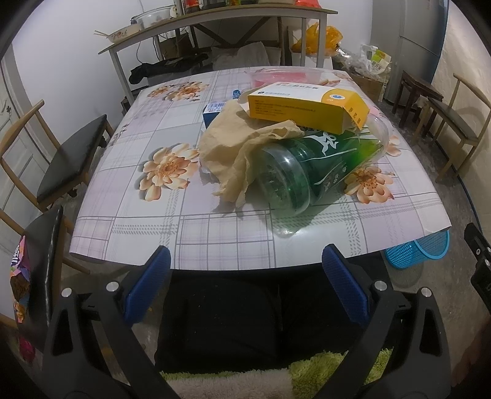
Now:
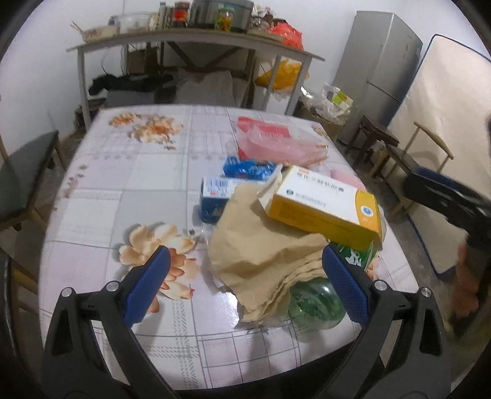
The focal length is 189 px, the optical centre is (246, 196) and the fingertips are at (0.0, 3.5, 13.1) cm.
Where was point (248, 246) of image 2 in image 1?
[228, 137]
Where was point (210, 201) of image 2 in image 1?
[208, 116]
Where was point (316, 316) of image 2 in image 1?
[283, 197]
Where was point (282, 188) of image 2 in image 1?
[255, 92]
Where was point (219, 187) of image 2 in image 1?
[217, 107]
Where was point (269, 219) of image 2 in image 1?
[251, 119]
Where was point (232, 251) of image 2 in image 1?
[212, 140]
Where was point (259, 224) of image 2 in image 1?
[243, 124]
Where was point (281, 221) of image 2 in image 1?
[259, 118]
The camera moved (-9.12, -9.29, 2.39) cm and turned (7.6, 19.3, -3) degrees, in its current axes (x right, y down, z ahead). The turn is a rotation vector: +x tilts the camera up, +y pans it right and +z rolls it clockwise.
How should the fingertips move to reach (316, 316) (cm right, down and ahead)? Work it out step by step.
In image 1: (283, 197)
Lens distortion: too large to triangulate
Estimated depth ≈ 13.7 cm
Right of the camera ≈ 6.3 cm
Down from the camera ≈ 10.9 cm
Offset = (right, down, depth) - fingertips = (6.3, 10.9, 13.7) - (0.0, 3.5, 13.1) = (6.3, 7.4, 0.6) cm
Between the fingers? no
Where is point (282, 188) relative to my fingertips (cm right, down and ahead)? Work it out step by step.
In image 1: (255, 92)
Lens distortion: noticeable, but triangulation still works here
Without the rotation = (255, 92) rotated by (-7.6, -19.3, 3) degrees = (196, 119)
Shift in x = 196 - 282 = -86 px
Pixels from centre = 196 - 246 = -50 px
Depth = (focal length × move right - pixels from centre × move ahead) / shift = (189 × (-9.12) - (-50) × 2.39) / (-86) = (-1723.68 - (-119.5)) / (-86) = -1604.18 / (-86) = 18.7 cm
Right of the camera = (x - centre x) × depth / focal length = (282 - 246) × 18.7 / 189 = 3.6 cm
Down from the camera = (y - centre y) × depth / focal length = (188 - 196) × 18.7 / 189 = -0.8 cm
Offset = (right, down, depth) - fingertips = (3.6, -0.8, 18.7) - (0.0, 3.5, 13.1) = (3.6, -4.3, 5.6) cm
Between the fingers? no
